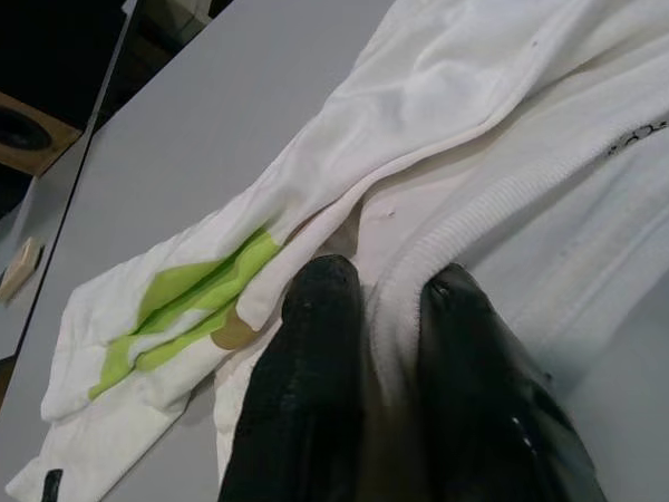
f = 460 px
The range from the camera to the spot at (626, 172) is 9.8cm.
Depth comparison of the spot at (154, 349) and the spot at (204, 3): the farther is the spot at (204, 3).
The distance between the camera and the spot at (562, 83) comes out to 14.6cm.
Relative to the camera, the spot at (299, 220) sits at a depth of 19.7cm.
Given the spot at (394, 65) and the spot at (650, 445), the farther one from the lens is the spot at (394, 65).
